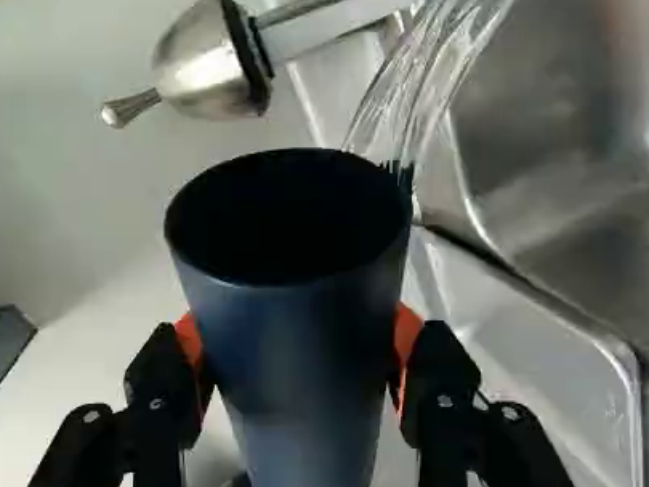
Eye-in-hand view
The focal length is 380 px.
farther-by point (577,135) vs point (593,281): 7.0 centimeters
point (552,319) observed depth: 29.4 centimeters
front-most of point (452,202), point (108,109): Point (108,109)
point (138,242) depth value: 47.4 centimeters
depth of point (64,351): 50.0 centimeters
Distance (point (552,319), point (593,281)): 5.9 centimeters
